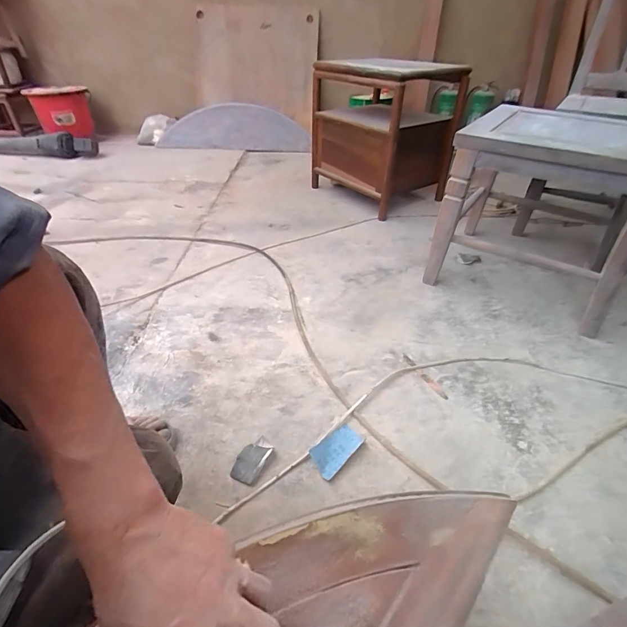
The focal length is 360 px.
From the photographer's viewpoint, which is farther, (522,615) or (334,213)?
(334,213)

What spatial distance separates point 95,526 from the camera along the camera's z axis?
244 millimetres

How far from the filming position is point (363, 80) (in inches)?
54.37

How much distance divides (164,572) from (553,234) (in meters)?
1.648

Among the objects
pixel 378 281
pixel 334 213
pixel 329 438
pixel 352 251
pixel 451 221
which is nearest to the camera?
pixel 329 438

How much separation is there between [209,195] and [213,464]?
1.449 m

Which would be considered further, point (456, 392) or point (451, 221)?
point (451, 221)

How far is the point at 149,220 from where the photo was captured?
159.2cm

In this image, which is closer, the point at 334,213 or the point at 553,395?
the point at 553,395

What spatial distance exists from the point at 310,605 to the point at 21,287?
395 mm

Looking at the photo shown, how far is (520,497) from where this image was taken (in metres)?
0.674

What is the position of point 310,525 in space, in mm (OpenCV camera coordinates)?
(-4, 247, 434)

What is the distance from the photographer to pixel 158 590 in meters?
0.241

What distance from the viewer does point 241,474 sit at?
68.8 centimetres

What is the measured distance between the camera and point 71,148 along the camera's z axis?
7.332 ft

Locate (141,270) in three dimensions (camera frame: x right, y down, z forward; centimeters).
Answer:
(-61.3, -15.2, 128.3)

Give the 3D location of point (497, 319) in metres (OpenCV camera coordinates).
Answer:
(0.528, 0.018, 1.062)

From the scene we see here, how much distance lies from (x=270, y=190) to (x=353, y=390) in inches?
58.82

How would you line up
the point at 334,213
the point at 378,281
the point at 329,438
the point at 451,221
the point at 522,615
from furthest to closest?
the point at 334,213 → the point at 378,281 → the point at 451,221 → the point at 329,438 → the point at 522,615

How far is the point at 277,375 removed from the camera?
0.888 metres

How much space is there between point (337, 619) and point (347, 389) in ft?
1.656

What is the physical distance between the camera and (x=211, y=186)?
190.1 centimetres

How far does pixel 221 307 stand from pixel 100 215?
0.960 m
